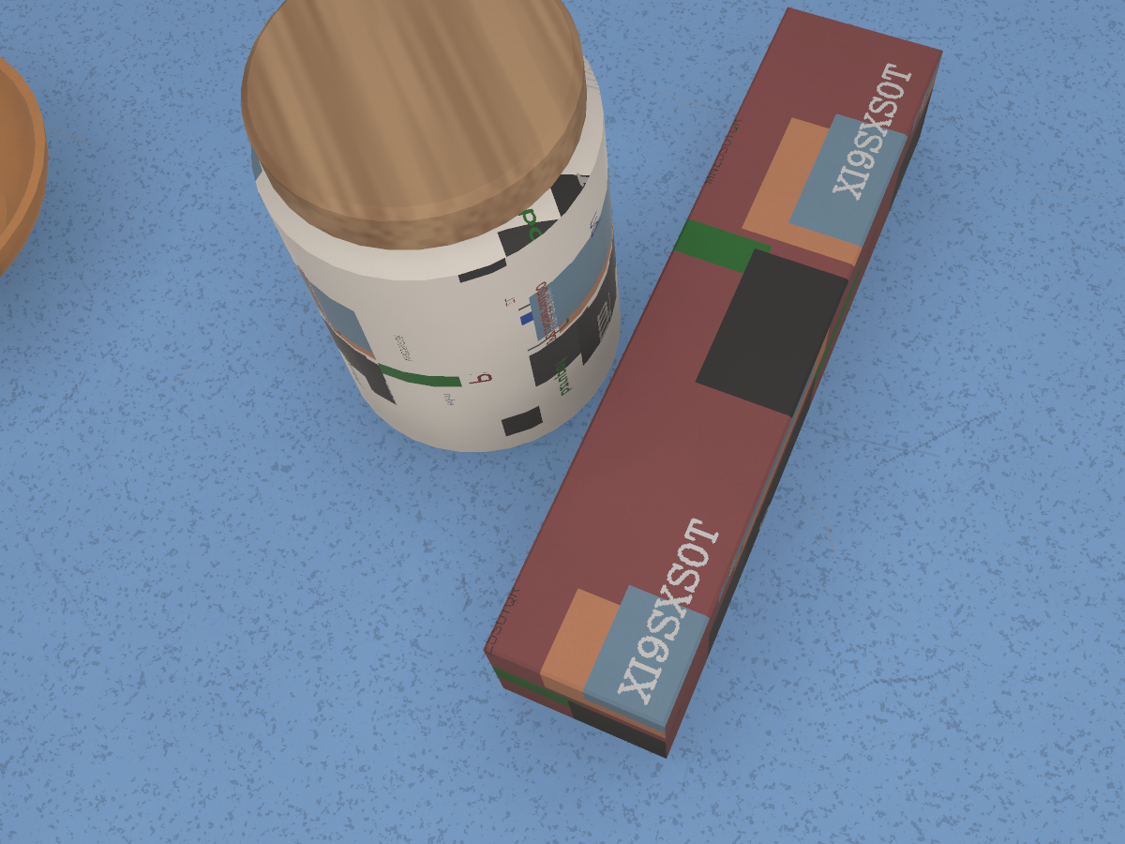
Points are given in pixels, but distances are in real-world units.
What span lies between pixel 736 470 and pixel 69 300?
21.7 cm

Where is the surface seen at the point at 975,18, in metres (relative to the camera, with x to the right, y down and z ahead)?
(0.132, -0.129, 0.421)

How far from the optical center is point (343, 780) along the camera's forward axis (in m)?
0.338

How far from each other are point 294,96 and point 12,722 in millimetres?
189

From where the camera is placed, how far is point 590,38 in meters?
0.431

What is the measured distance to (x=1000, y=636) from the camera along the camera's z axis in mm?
339

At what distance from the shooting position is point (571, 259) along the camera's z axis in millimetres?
302

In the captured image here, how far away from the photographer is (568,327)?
32.6 centimetres

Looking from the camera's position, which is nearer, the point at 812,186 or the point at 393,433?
the point at 812,186

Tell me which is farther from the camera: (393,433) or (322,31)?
(393,433)

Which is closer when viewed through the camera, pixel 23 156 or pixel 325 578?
pixel 325 578

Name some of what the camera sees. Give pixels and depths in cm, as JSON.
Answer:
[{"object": "box", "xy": [714, 385], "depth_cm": 33.0}]

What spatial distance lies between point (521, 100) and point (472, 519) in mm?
132

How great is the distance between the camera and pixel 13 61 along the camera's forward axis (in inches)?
17.59

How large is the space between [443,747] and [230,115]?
8.64 inches

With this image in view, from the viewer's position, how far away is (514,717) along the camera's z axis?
341 mm

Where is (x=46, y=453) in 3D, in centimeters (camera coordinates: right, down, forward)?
(-15.1, 0.9, 38.4)

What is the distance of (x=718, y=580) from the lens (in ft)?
1.014
